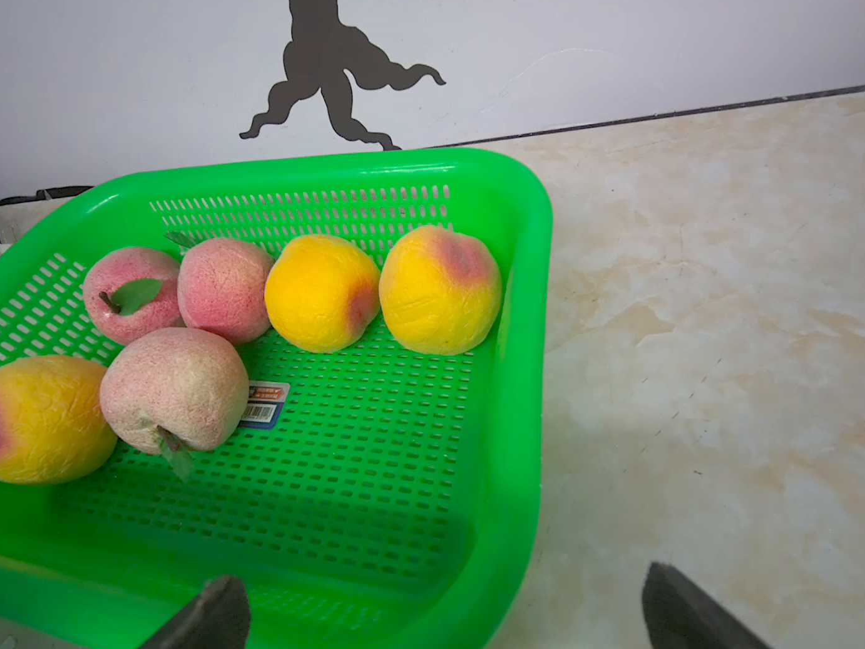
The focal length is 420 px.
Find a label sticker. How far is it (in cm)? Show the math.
Pixel: (268, 393)
Edges: (258, 429), (270, 382)
Span in the image = √((270 - 258)² + (429 - 382)²) = 49 px
Physical span ≈ 3.3 cm
Depth = focal length × physical span / span in the image = 420 × 3.3 / 49 = 28.3 cm
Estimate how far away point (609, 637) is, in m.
0.195
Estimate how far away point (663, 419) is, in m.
0.249
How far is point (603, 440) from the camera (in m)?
0.248
